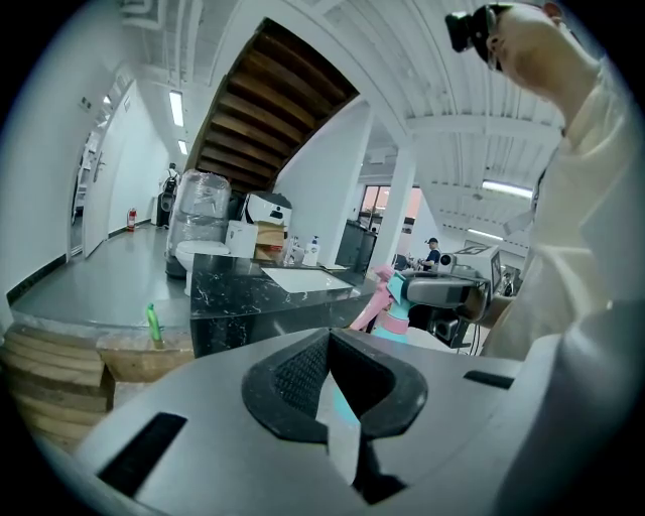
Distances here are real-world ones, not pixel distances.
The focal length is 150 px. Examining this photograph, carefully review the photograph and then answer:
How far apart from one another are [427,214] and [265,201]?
235.48 inches

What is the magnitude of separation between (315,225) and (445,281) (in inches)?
61.73

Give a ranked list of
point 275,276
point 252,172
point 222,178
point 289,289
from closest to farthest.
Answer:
point 289,289
point 275,276
point 222,178
point 252,172

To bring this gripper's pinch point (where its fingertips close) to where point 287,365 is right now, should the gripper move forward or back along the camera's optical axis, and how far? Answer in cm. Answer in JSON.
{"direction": "back", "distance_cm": 4.4}

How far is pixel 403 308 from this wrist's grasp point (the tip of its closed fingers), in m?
0.098

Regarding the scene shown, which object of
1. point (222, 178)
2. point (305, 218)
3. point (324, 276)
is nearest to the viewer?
point (324, 276)

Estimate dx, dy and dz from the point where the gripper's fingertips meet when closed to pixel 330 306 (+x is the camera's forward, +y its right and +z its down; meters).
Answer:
(0.397, 0.009, 0.118)

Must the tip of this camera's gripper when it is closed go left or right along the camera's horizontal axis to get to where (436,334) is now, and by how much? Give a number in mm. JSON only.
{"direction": "right", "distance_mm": 167}

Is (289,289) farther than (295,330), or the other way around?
(289,289)

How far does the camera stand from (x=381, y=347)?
0.084 meters

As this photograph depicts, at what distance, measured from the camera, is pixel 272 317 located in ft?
1.153

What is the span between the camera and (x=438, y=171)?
2291 millimetres

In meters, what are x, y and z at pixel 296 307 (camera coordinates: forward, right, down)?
(0.402, -0.078, 0.140)

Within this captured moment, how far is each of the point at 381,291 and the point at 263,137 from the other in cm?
231.8

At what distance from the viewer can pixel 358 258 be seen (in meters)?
2.104

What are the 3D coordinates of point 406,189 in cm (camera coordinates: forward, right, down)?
(178.4, 108.0, -89.4)

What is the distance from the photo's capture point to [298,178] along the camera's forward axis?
198.2 centimetres

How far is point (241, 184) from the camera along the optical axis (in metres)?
2.256

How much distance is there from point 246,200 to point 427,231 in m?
5.995

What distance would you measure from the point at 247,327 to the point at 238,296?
9.0cm

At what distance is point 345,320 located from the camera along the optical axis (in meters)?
0.614

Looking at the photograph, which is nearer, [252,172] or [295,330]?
[295,330]

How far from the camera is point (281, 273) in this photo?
68.0 cm

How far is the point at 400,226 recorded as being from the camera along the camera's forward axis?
190.3cm

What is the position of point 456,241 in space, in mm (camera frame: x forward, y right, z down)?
(4442, 4676, -566)

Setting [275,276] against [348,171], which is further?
[348,171]

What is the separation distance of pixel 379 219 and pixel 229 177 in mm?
5971
